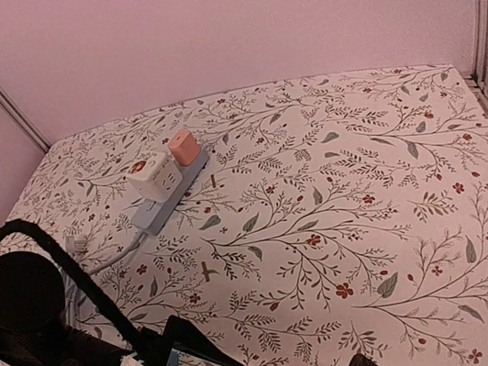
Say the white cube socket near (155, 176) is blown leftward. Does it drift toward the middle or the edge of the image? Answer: the edge
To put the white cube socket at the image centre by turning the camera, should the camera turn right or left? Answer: left
